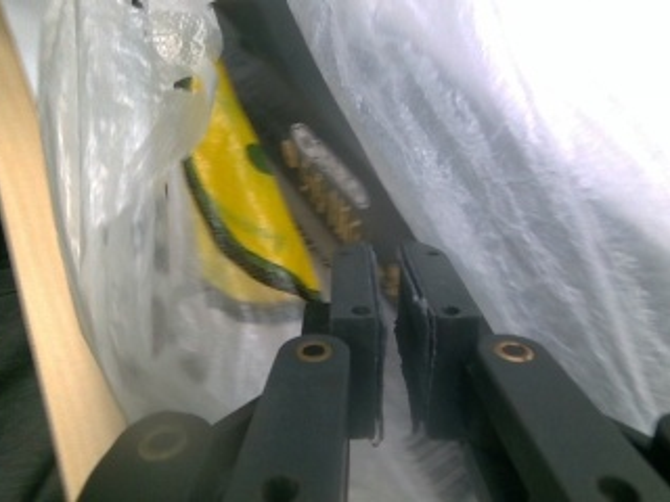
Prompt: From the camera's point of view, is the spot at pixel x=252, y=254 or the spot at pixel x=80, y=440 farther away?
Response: the spot at pixel x=80, y=440

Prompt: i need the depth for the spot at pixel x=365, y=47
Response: 23.9 cm

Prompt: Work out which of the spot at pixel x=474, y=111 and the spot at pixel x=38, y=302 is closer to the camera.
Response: the spot at pixel x=38, y=302

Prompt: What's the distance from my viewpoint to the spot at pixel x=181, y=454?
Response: 5.2 cm

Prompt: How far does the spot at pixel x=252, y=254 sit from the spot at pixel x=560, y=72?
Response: 20.6 cm

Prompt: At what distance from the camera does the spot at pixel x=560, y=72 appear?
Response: 24.2 cm

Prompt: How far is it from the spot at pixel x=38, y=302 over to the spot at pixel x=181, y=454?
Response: 17.1 cm

